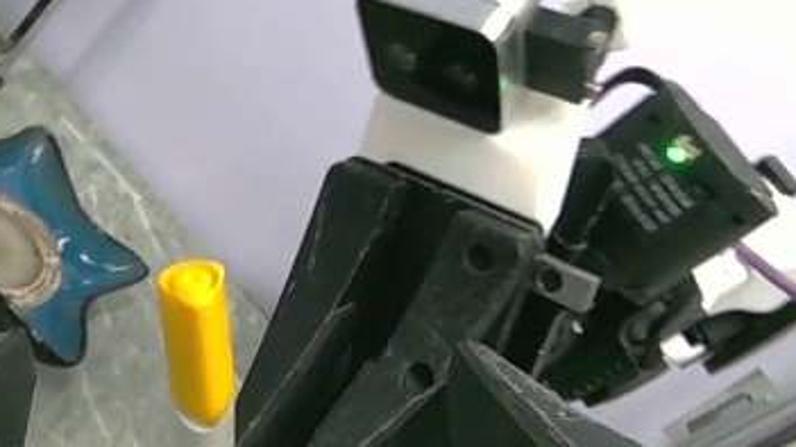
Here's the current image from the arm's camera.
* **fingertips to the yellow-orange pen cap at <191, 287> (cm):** 1.6
